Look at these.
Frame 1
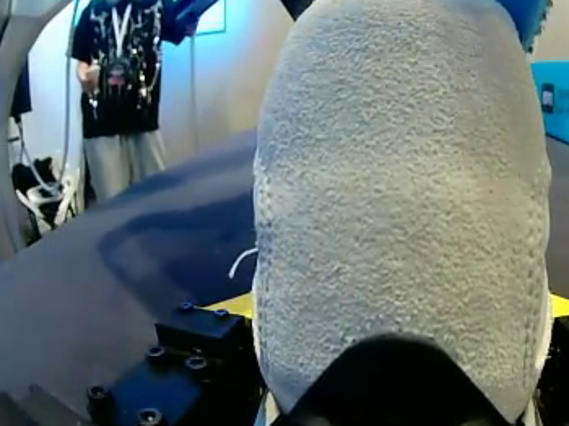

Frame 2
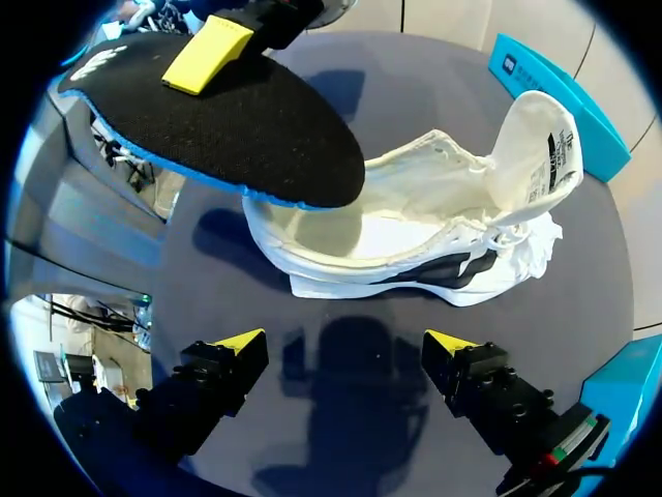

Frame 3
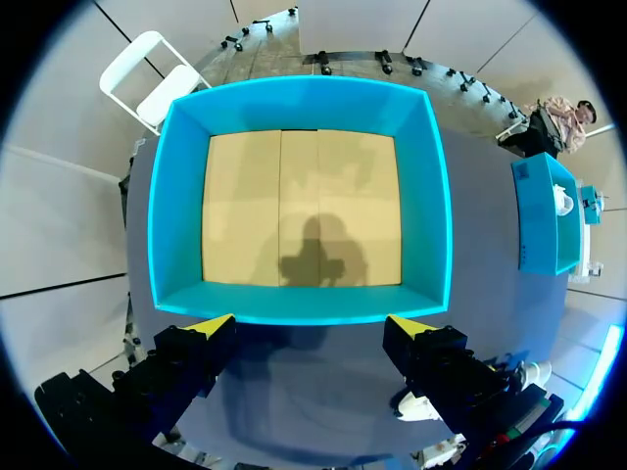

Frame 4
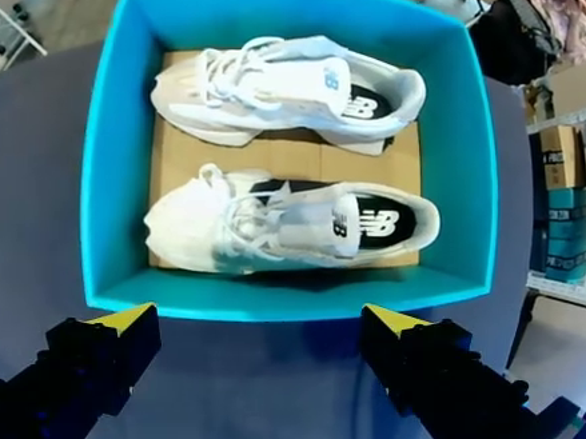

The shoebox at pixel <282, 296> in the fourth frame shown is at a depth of 23.4 centimeters.
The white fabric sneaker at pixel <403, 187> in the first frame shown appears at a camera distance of 5.3 centimeters.
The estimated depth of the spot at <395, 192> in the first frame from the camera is 5.4 centimeters.
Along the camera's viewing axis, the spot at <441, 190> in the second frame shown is 15.1 centimeters out.
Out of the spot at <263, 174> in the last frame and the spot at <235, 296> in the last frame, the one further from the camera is the spot at <263, 174> in the last frame.
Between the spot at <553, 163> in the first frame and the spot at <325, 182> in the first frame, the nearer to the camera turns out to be the spot at <325, 182> in the first frame.
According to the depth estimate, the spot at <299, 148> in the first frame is 6.2 centimeters from the camera.
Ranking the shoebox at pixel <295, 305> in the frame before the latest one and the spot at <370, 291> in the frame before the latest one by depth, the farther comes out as the spot at <370, 291> in the frame before the latest one.
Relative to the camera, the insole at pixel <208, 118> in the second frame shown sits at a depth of 5.5 centimeters.
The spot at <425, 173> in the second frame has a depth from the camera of 13.5 centimeters.
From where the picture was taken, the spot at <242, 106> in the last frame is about 24.2 centimeters away.
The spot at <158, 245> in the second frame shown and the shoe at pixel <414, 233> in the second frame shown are 34.6 centimeters apart.
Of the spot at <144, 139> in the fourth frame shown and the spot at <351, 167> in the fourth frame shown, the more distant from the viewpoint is the spot at <351, 167> in the fourth frame shown.
